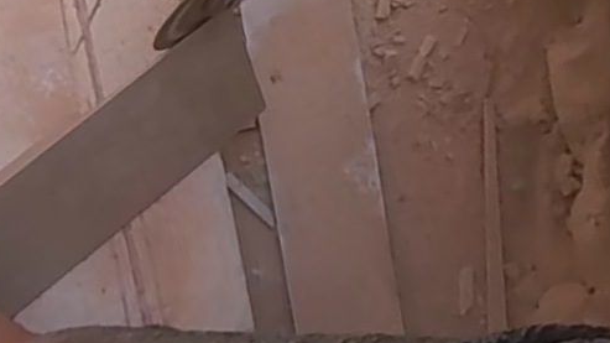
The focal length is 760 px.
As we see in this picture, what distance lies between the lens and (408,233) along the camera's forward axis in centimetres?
60.4

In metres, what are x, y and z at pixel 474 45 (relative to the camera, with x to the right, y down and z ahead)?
(0.136, -0.102, 0.625)

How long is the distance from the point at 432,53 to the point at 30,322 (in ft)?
1.204

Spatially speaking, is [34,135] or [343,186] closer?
[34,135]

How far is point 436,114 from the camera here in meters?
0.620

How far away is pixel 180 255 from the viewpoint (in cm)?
51.2

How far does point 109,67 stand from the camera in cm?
52.8

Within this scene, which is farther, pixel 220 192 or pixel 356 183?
pixel 356 183

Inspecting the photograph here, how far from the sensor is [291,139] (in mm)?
595

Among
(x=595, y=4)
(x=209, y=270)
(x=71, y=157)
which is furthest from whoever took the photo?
(x=595, y=4)

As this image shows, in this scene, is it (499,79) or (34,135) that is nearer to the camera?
(34,135)

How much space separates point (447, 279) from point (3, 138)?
343mm

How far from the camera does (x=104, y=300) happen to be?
504mm

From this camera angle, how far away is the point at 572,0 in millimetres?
617

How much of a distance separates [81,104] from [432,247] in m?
0.286

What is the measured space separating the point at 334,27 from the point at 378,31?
1.40 inches

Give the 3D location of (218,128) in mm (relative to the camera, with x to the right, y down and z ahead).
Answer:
(-58, -29, 510)

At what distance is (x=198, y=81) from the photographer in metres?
0.446

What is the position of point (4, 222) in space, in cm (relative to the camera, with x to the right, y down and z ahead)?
(-16.6, 2.8, 41.2)

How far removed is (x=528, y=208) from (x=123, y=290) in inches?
12.33

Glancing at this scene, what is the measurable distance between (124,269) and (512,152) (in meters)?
0.311

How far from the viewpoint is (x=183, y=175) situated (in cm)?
51.7

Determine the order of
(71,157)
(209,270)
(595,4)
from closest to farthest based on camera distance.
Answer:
(71,157) < (209,270) < (595,4)
